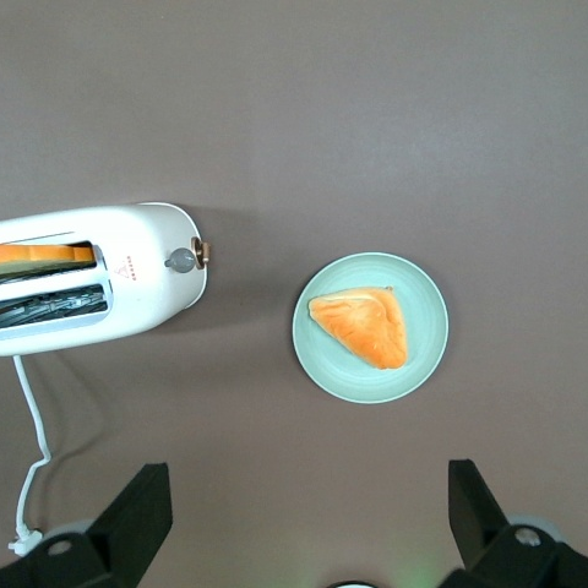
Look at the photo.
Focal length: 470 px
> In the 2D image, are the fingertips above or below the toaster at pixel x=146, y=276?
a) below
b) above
a) below
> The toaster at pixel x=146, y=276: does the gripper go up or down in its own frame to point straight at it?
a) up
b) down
a) up
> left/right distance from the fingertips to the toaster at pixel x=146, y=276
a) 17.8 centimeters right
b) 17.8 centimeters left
b) 17.8 centimeters left
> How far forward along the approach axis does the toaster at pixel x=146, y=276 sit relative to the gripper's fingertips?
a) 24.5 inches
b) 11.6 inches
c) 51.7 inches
b) 11.6 inches
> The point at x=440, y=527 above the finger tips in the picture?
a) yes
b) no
b) no
